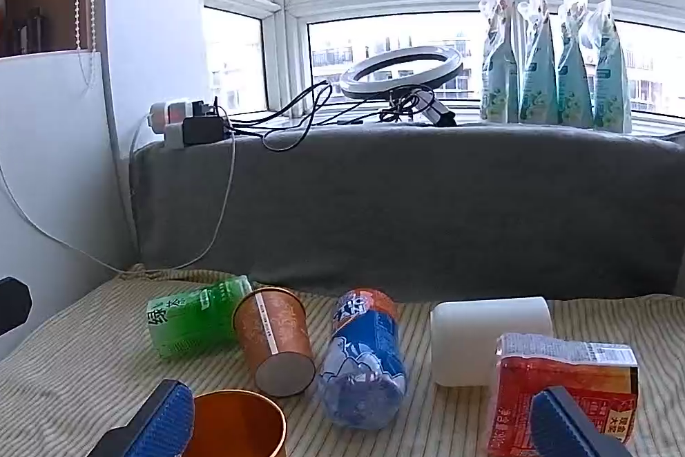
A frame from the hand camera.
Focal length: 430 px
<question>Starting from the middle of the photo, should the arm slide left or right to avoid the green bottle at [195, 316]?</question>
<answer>right</answer>
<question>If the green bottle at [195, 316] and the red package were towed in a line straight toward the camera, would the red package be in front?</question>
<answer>yes</answer>
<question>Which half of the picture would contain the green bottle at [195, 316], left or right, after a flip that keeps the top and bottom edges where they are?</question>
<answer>right</answer>
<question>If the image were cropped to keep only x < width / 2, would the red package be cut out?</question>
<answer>yes</answer>
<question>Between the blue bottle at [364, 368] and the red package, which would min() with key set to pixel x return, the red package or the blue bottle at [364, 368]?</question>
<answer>the blue bottle</answer>
